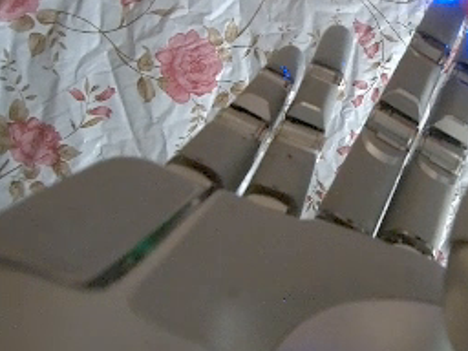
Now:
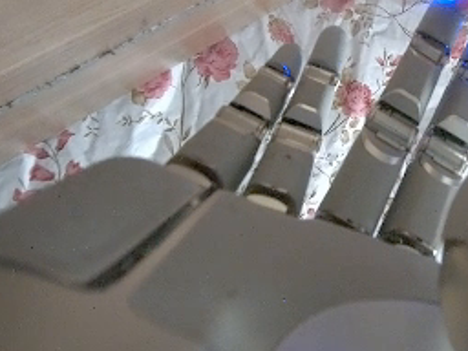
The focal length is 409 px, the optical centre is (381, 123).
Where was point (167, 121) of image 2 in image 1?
out of view
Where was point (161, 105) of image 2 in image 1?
out of view
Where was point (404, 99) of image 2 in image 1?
moved
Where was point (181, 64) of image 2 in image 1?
out of view
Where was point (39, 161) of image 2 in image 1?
out of view
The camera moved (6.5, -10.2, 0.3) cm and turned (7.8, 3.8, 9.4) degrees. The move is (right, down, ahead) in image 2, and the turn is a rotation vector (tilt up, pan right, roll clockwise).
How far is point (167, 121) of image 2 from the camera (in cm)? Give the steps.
Same point in image 1: out of view, so can't triangulate
Estimated depth ≈ 55.1 cm
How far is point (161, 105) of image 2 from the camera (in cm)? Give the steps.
Same point in image 1: out of view, so can't triangulate
Estimated depth ≈ 54.8 cm
